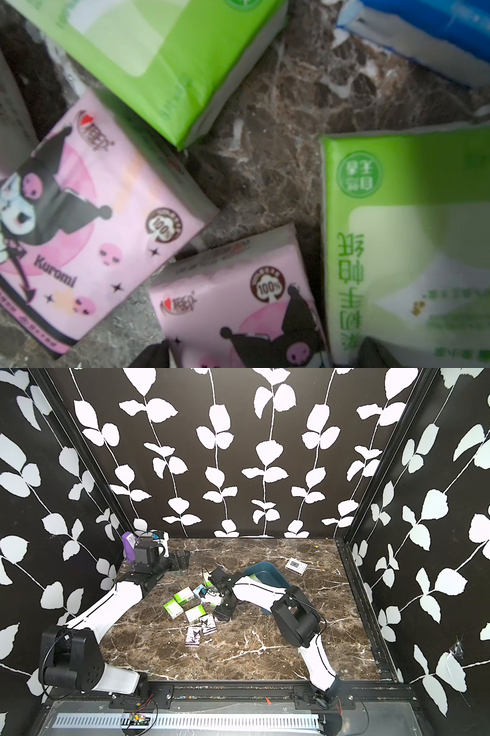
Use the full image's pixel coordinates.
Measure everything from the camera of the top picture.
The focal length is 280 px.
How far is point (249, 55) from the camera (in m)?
0.09
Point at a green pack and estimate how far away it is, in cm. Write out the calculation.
Position in the image: (412, 250)
Edge pixels: (410, 366), (426, 130)
Span in pixels = sqrt((426 - 410)^2 + (366 - 130)^2) = 237 px
Actual span: about 6.8 cm
Distance = focal length * actual span / span in pixels = 280 * 6.8 / 237 = 8.0 cm
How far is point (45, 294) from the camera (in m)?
0.09
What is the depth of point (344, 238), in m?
0.08
